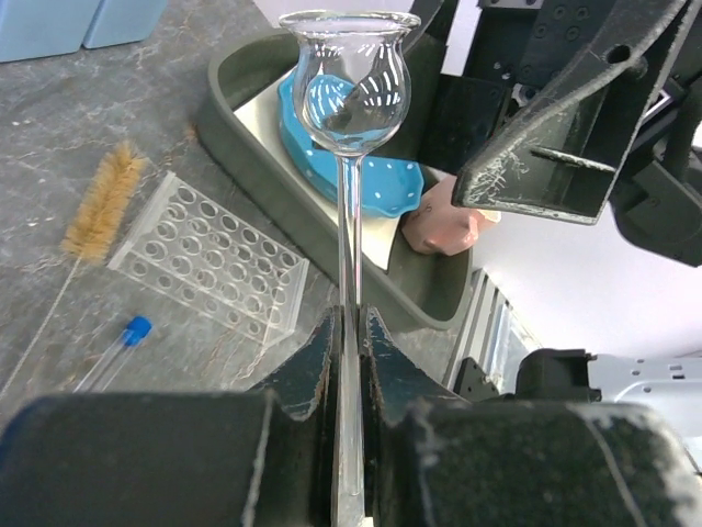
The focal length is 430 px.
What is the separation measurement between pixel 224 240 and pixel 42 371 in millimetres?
139

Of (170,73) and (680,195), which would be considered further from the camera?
(170,73)

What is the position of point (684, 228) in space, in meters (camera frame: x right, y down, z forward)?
(0.191, -0.021, 0.248)

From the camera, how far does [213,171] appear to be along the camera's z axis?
0.39m

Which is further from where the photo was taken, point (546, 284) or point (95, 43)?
point (546, 284)

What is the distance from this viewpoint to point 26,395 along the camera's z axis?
0.23m

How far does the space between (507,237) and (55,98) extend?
22.80 inches

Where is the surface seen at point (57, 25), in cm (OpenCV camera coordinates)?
(-21.3, -17.0, 30.3)

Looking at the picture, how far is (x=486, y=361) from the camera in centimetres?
58.4

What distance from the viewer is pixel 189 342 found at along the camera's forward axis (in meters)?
0.30

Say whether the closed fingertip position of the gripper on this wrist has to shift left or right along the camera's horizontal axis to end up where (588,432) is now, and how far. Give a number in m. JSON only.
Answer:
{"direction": "right", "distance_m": 0.019}

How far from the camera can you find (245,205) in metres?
0.40

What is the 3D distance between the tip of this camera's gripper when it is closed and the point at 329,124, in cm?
6.7

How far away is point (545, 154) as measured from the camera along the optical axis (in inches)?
6.33

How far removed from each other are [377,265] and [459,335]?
0.657ft

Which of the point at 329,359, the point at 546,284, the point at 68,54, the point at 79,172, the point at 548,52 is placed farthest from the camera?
the point at 546,284

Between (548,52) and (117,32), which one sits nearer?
(548,52)

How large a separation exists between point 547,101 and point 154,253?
243 millimetres

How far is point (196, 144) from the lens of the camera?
0.39 meters

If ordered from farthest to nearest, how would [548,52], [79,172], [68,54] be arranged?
[68,54] > [79,172] > [548,52]

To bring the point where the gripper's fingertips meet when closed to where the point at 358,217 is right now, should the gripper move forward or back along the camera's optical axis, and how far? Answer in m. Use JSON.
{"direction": "back", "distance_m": 0.023}

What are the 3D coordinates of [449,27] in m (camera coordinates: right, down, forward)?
(0.047, -0.122, 0.219)

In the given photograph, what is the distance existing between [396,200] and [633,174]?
26.7cm

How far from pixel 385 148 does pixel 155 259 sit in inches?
6.55

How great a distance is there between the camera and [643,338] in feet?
2.18

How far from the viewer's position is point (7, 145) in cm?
27.6

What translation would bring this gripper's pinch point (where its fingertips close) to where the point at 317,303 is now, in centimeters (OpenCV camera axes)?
(-3.6, 1.8, 26.2)
